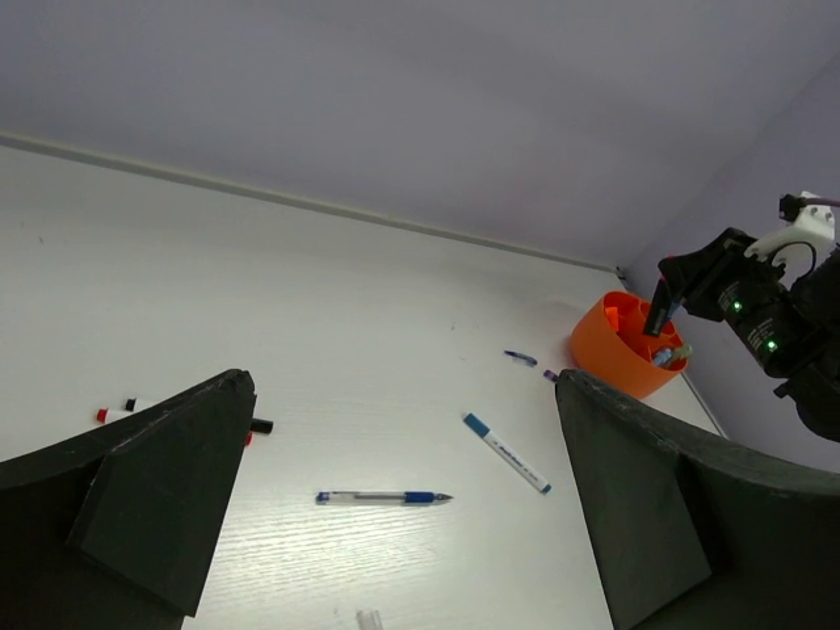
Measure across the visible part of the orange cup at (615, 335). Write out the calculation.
Actual size ≈ 13.9 cm
Edge pixels: (588, 311), (666, 381)
Apparent size = sqrt((666 - 588)^2 + (381 - 311)^2) = 105 px
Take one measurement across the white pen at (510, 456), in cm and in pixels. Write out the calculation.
Actual size ≈ 12.1 cm
Edge pixels: (466, 416), (548, 490)
Apparent size = sqrt((548 - 466)^2 + (490 - 416)^2) = 110 px
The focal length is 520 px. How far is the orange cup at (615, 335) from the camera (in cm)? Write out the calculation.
Depth = focal length * actual size / apparent size = 520 * 13.9 / 105 = 68.8 cm
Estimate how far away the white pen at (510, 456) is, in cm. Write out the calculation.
Depth = focal length * actual size / apparent size = 520 * 12.1 / 110 = 57.2 cm
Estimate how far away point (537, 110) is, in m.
0.736
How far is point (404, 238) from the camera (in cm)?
77.2
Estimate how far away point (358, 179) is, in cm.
75.2
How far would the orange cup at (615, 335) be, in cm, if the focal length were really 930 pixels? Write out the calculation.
Depth = focal length * actual size / apparent size = 930 * 13.9 / 105 = 123.1 cm
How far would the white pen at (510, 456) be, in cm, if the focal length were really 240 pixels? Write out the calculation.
Depth = focal length * actual size / apparent size = 240 * 12.1 / 110 = 26.4 cm
